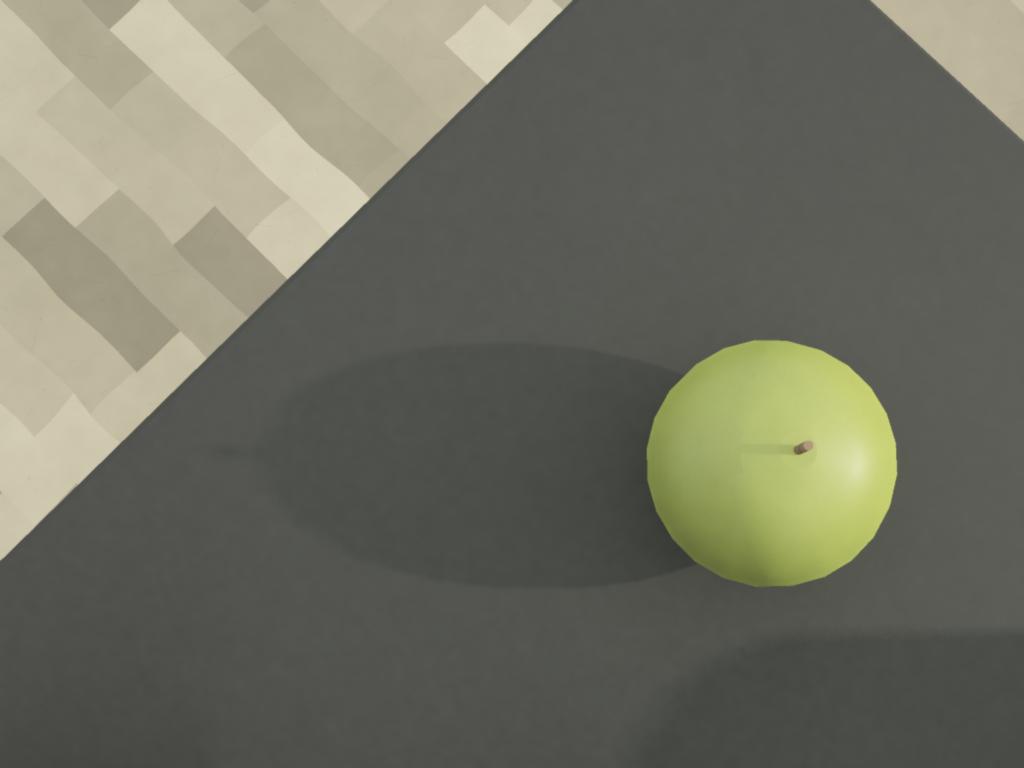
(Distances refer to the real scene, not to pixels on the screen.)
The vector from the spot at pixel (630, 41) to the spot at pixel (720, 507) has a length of 15.4 centimeters.
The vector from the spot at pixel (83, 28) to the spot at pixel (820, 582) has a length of 99.2 centimeters.
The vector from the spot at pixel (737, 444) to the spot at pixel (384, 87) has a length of 93.9 centimeters.
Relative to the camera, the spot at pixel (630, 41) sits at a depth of 47.6 centimeters.
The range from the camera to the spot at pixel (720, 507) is 40.1 centimeters.
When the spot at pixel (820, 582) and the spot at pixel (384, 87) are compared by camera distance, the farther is the spot at pixel (384, 87).
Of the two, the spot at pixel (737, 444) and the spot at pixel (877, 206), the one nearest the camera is the spot at pixel (737, 444).
